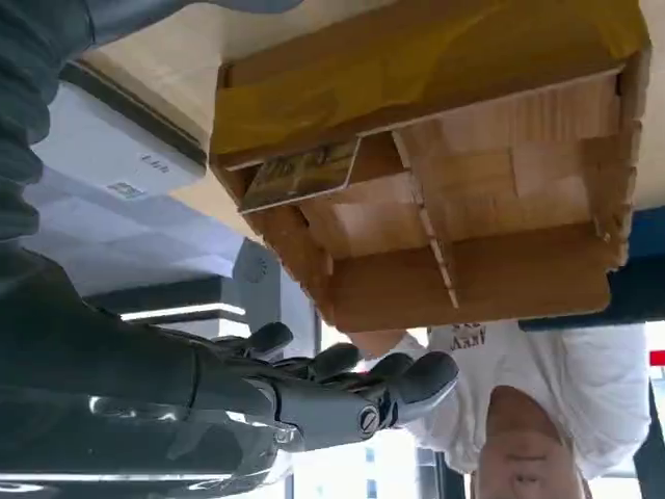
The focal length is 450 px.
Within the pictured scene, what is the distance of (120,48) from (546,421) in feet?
2.539

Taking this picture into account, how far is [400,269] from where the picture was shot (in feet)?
1.159

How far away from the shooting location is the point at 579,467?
689mm

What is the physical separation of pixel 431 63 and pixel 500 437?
0.675m

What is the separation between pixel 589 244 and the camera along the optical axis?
30.1 cm

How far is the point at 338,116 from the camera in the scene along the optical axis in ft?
0.745

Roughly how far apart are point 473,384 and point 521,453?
160 millimetres

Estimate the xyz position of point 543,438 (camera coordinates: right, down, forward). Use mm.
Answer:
(330, 295, 688)

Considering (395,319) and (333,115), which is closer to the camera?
(333,115)

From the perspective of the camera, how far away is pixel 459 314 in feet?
1.051

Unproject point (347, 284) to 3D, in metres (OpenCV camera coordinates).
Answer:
(0.012, 0.028, 0.367)

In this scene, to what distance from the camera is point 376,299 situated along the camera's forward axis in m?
0.351

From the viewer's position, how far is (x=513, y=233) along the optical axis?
1.069 ft

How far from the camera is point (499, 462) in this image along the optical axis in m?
0.683

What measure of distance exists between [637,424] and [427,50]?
70.0 centimetres

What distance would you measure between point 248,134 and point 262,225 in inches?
2.56

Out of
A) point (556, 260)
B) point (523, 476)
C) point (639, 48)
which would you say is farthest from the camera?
point (523, 476)

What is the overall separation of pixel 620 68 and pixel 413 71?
8.8cm

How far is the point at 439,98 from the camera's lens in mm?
207

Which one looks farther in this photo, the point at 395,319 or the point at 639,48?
the point at 395,319

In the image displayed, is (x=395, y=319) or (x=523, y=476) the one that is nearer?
(x=395, y=319)

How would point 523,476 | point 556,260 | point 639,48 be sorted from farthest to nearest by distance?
point 523,476
point 556,260
point 639,48

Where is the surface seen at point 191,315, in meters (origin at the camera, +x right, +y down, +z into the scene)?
(-0.803, 0.378, 2.577)
